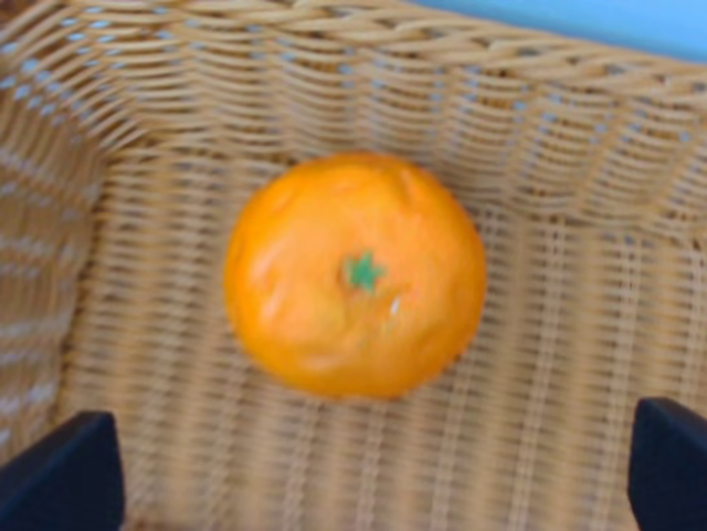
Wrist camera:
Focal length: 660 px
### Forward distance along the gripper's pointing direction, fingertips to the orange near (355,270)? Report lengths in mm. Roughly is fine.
~63 mm

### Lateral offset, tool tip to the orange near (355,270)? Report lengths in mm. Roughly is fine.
Left 4 mm

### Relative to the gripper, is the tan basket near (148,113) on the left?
Yes

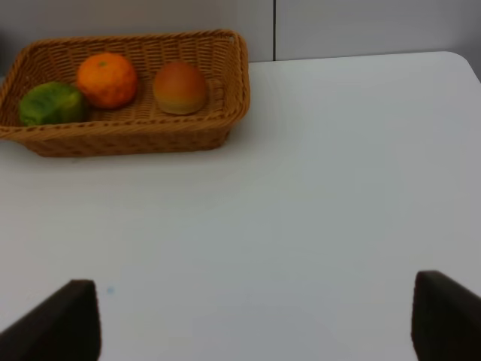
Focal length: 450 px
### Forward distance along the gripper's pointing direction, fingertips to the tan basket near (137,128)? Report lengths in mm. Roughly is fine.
~375 mm

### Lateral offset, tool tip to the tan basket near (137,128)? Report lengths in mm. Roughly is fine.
Left 113 mm

